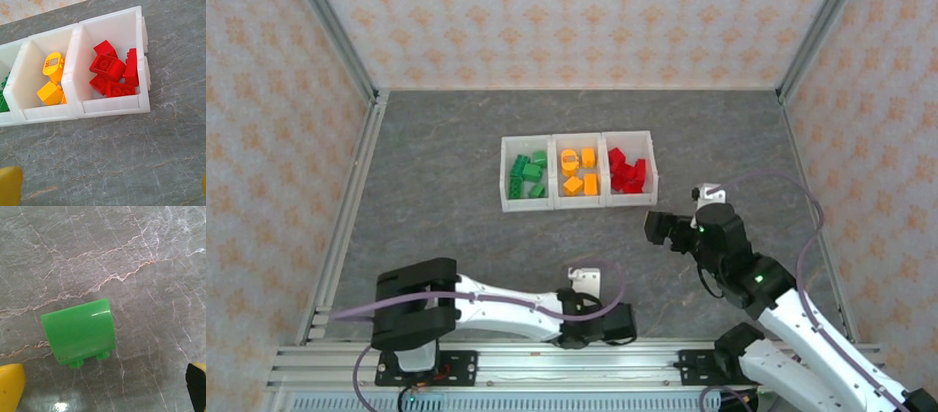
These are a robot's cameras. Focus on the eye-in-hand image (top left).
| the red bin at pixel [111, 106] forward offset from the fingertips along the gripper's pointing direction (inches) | 7 |
